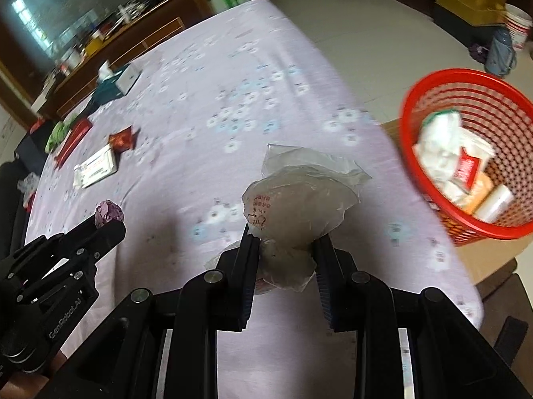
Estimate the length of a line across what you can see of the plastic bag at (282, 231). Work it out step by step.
Real size ~ 6.6 cm
Edge pixels: (260, 276), (323, 154)
Apparent size = sqrt((323 - 260)**2 + (276 - 154)**2) = 137 px
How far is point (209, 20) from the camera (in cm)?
64.0
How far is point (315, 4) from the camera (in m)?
2.209
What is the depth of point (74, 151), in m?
0.486
